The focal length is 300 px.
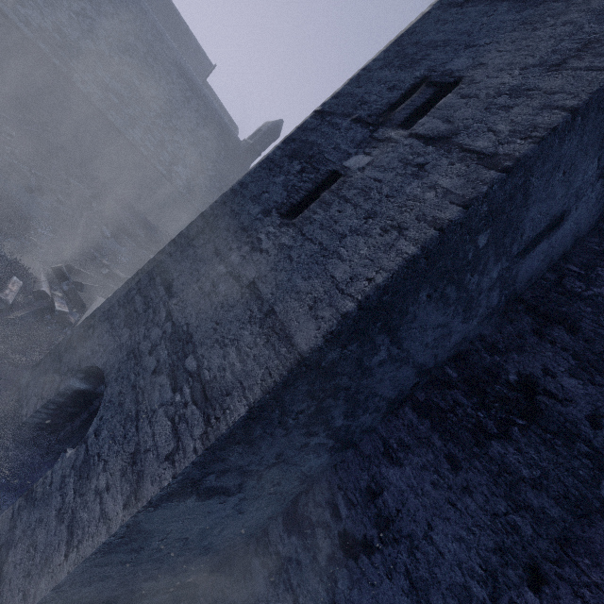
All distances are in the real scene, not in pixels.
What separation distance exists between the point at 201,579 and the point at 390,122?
21.3 feet

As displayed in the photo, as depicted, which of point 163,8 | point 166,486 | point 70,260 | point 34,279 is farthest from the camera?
point 163,8

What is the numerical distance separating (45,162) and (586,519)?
16.6 m

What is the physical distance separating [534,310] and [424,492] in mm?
2781

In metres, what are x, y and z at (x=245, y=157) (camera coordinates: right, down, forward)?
(-4.88, -12.58, 26.22)

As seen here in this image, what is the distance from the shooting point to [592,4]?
3.02 m

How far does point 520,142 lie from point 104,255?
12170 millimetres

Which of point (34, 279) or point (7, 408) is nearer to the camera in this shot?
point (7, 408)

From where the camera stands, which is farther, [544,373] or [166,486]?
[544,373]

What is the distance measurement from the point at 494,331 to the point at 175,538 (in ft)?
15.1

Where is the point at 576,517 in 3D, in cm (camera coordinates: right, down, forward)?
(270, 212, 297)

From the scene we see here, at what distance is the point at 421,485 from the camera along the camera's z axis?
12.1 ft

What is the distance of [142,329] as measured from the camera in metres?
3.89

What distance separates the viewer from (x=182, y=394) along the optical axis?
116 inches

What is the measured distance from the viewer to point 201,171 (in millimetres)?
21766

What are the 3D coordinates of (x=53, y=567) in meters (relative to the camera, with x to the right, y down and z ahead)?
(-2.16, 2.31, 2.63)

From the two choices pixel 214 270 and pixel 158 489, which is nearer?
pixel 158 489

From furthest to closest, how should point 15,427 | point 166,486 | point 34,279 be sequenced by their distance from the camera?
point 34,279 > point 15,427 > point 166,486

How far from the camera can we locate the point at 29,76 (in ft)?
46.6

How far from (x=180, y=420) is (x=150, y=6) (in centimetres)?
3846

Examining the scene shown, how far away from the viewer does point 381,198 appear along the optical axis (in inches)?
119

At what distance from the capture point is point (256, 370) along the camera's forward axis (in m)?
2.68

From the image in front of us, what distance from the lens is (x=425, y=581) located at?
10.7 feet
